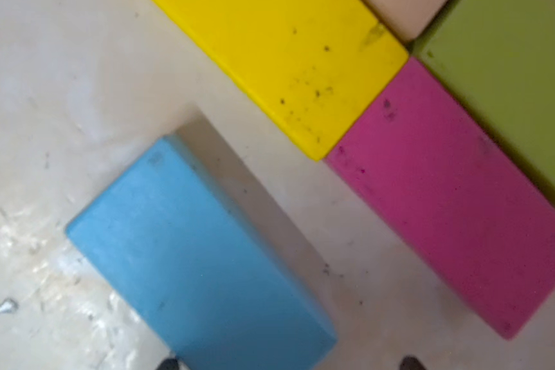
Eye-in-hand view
Prompt: Looking at the pink block @ (x=417, y=159), how wide is it? Reply in plain English.
Response: The breadth of the pink block @ (x=417, y=159) is about 1.1 inches.

Prompt: How far off is the pink block @ (x=417, y=159) from the blue block @ (x=164, y=234)? Reply in plain English.
Response: The distance of the blue block @ (x=164, y=234) from the pink block @ (x=417, y=159) is about 2.2 inches.

Prompt: The pink block @ (x=417, y=159) — how long is it? Reply in plain English.
Response: A ruler laid along the pink block @ (x=417, y=159) would read about 2.3 inches.

